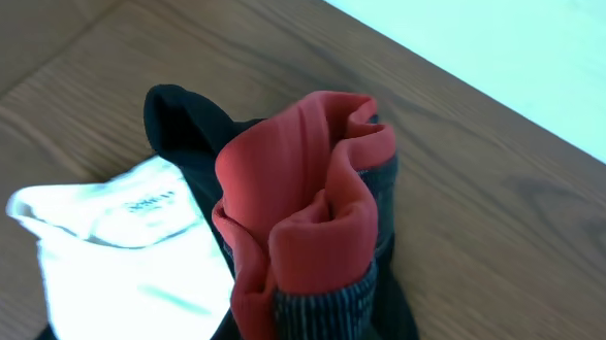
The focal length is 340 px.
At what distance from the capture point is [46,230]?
228 mm

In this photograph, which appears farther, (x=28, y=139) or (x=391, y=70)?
(x=391, y=70)

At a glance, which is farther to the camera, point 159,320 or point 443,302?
point 443,302

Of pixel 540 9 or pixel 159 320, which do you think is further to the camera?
pixel 540 9

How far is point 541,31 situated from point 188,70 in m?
0.373

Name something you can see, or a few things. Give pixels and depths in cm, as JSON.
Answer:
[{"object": "white shirt", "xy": [119, 252], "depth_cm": 25.8}, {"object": "pale wall", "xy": [500, 36], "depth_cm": 36.9}]

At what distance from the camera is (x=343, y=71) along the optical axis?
1.353 ft

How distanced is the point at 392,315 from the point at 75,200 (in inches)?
10.85

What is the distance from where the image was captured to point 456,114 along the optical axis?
41.7cm

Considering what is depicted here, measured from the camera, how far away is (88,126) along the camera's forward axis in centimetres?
32.5

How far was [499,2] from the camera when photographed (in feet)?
1.128

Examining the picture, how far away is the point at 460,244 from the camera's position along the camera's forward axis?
13.86 inches

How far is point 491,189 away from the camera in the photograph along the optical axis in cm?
38.4

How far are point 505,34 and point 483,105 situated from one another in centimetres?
9.3

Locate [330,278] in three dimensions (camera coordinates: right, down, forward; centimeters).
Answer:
(0.6, 2.2, 6.7)

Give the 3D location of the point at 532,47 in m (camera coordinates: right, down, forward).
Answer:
(0.244, -0.131, 0.359)

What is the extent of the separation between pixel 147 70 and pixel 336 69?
21.7 centimetres

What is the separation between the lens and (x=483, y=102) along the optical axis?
0.431 metres
